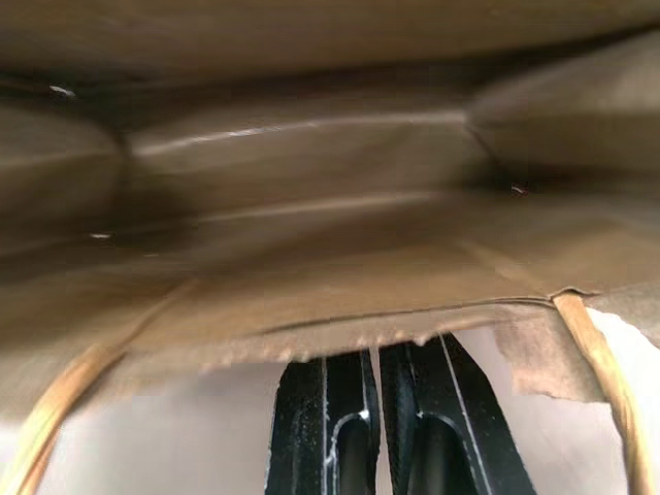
Prompt: Find the real distance, not the image one, between point 415,347 and point 314,117. Use a full sentence.
Response: The direct distance between point 415,347 and point 314,117 works out to 84mm.

Prompt: Depth of point 385,122 from the viewer? Use a full sentence.
Response: Relative to the camera, point 385,122 sits at a depth of 127mm.

Prompt: I'd like the distance from the camera to point 388,427. Use a full sentence.
Response: Judging by eye, point 388,427 is 70mm from the camera.

Prompt: In this image, which is closer: point 220,113 or point 617,375? Use a full sentence.
Response: Out of point 220,113 and point 617,375, closest to the camera is point 617,375.

